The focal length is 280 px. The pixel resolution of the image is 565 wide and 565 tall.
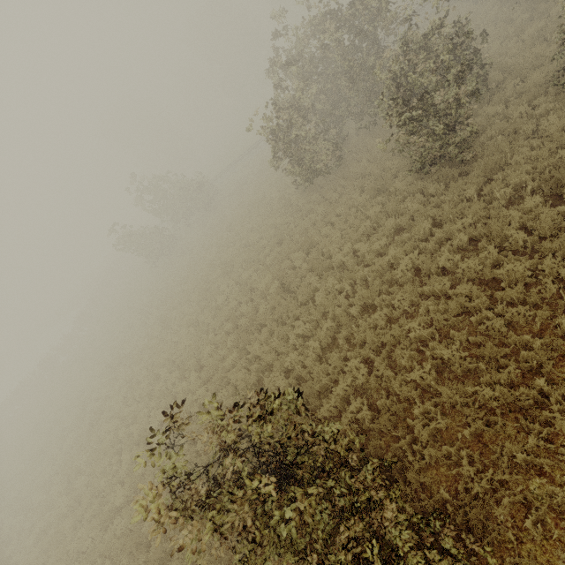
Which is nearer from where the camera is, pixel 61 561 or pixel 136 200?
pixel 61 561

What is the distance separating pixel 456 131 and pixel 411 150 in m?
1.74

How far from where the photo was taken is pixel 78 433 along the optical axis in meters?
16.1

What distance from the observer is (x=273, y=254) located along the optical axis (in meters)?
15.1

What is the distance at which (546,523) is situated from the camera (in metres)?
4.47

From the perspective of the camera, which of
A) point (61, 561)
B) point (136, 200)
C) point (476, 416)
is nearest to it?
point (476, 416)

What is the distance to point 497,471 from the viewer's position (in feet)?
16.0

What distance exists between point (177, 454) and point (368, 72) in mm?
16936

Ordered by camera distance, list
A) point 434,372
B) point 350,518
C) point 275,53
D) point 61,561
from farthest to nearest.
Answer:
point 275,53, point 61,561, point 434,372, point 350,518

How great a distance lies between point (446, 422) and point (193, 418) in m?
8.77

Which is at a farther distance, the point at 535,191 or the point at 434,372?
the point at 535,191

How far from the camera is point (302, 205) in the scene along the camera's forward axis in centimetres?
1670

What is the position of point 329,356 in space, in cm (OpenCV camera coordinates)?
(146, 228, 873)

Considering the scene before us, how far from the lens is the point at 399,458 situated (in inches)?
245

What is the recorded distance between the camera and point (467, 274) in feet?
25.2

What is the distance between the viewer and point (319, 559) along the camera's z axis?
3436 mm

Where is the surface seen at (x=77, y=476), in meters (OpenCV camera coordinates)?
(-10.00, 9.44, 13.76)

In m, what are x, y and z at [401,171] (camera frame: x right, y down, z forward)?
(5.36, -5.00, 12.75)

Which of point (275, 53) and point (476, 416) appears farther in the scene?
point (275, 53)
